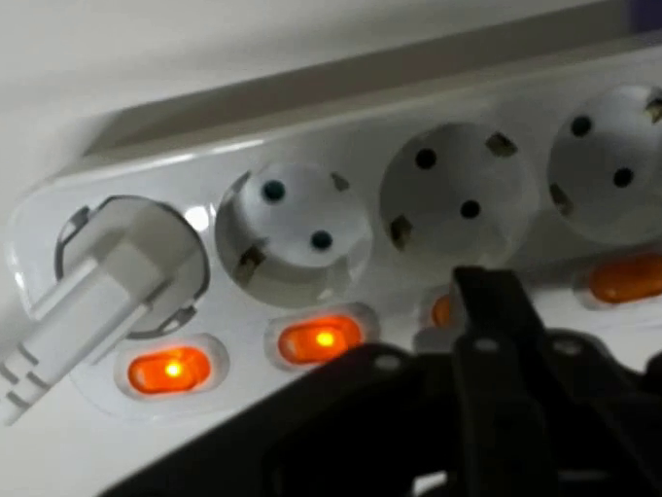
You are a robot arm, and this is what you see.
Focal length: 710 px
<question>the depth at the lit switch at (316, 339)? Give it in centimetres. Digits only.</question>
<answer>19.1</answer>
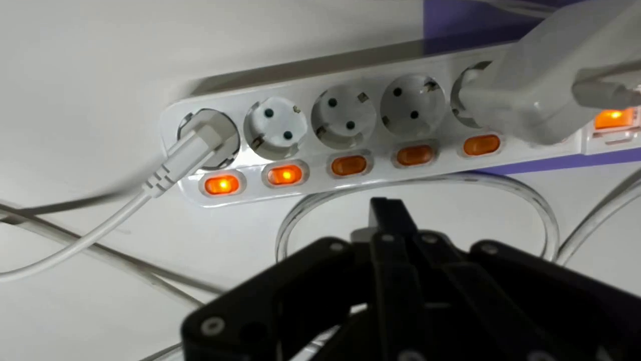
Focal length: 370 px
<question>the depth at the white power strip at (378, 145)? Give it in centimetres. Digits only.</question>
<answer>22.9</answer>
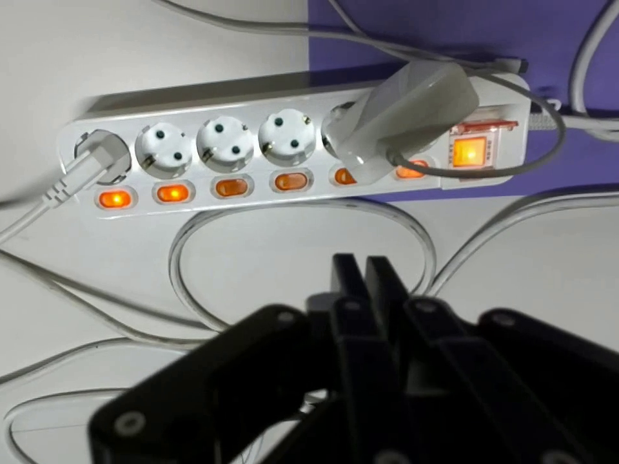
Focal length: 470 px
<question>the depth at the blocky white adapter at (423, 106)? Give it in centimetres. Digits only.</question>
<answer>23.6</answer>
